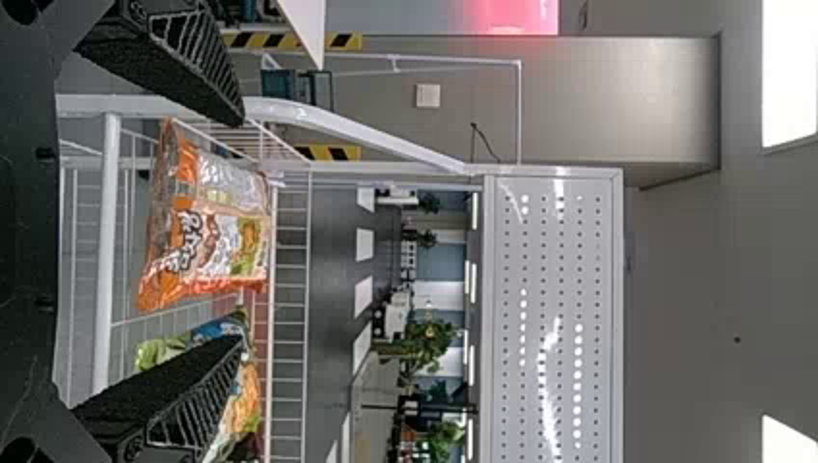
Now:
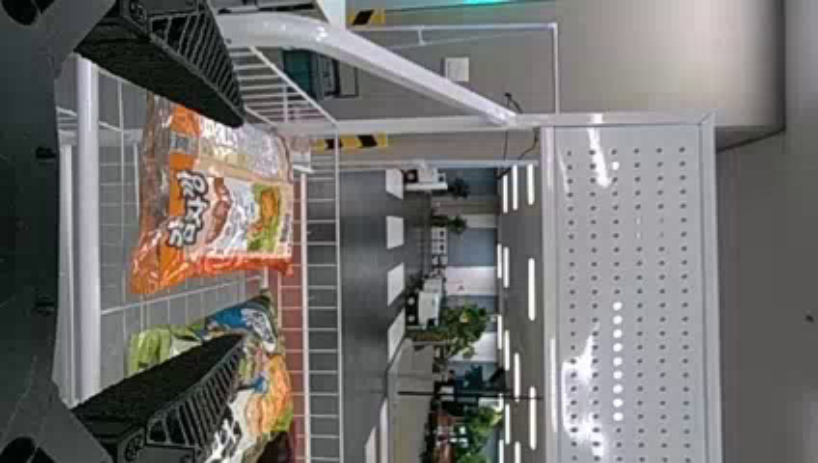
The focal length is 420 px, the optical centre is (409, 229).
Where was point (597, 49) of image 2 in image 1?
[558, 85]
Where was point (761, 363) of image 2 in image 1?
[697, 381]
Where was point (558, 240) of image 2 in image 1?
[496, 270]
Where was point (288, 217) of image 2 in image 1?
[265, 244]
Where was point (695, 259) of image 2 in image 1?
[606, 290]
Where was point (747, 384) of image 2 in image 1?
[686, 401]
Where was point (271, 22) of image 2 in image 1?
[262, 104]
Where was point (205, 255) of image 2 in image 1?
[196, 278]
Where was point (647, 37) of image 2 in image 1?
[603, 77]
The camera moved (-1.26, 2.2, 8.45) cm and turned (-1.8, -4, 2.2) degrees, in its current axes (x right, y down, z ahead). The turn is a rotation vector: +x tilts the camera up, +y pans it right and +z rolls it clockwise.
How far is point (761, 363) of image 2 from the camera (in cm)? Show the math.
Same point in image 1: (697, 381)
Lens distortion: small
With the camera's turn undone = (697, 381) rotated by (1.8, 4, -2.2) degrees = (745, 362)
Shift in x = 745 - 761 = -16 px
Pixels from centre = 745 - 409 = 336 px
Depth = (focal length * move right - pixels from centre * move ahead) / shift = (420 * (-1.26) - 336 * 8.45) / (-16) = (-529.2 - 2839.2) / (-16) = -3368.4 / (-16) = 210.5 cm
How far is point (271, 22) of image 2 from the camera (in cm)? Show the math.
Same point in image 1: (262, 104)
Lens distortion: small
With the camera's turn undone = (262, 104) rotated by (1.8, 4, -2.2) degrees = (288, 98)
Shift in y = 98 - 22 = 76 px
Pixels from centre = 98 - 229 = -131 px
Depth = (focal length * move down - pixels from centre * move ahead) / shift = (420 * 2.2 - (-131) * 8.45) / 76 = (924 - (-1106.95)) / 76 = 2030.95 / 76 = 26.7 cm
